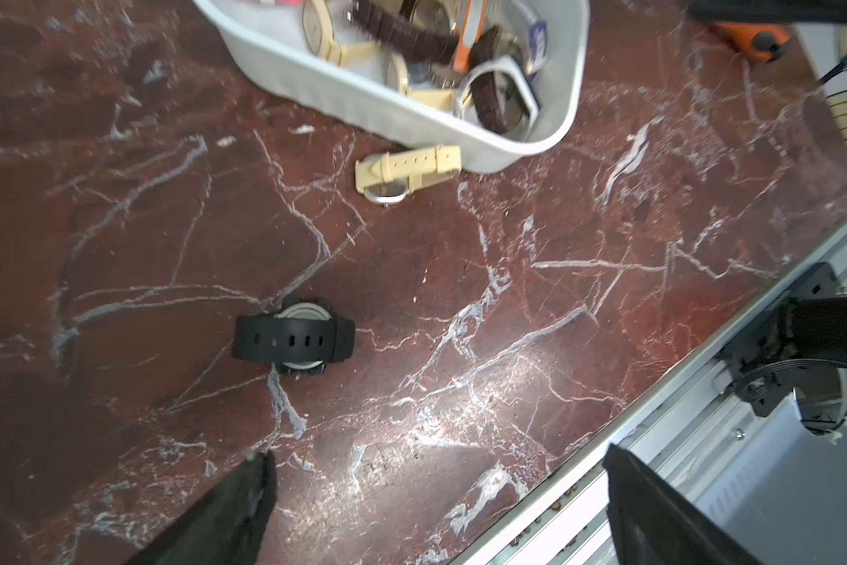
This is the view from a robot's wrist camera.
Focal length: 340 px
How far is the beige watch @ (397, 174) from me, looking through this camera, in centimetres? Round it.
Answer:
23 cm
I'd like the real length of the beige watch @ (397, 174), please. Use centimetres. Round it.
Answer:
7 cm
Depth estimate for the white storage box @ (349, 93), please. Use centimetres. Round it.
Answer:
20 cm
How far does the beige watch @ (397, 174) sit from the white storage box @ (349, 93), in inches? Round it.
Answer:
2 in
